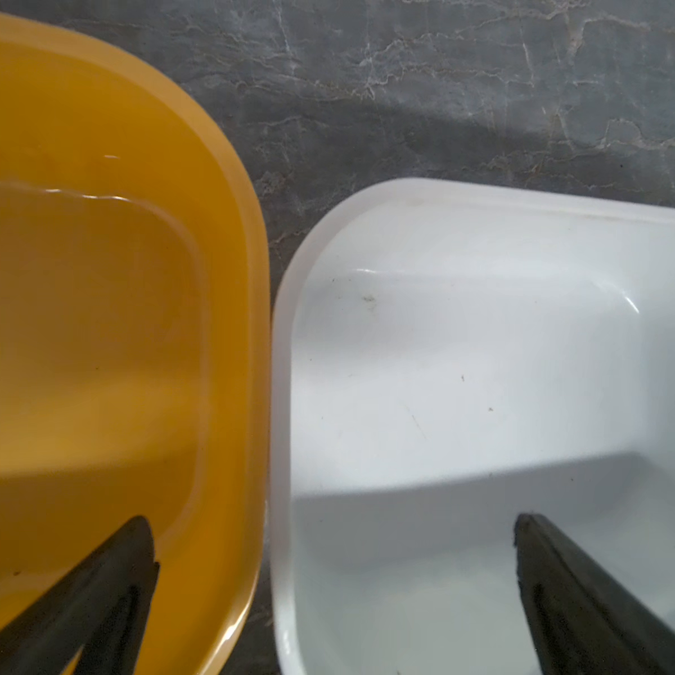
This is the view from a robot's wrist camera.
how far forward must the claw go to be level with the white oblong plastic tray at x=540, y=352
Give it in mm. 116
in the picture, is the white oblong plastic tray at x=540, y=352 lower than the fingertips No
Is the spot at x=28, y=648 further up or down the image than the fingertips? Down
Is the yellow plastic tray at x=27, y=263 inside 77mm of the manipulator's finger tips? No
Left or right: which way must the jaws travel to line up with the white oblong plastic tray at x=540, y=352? right
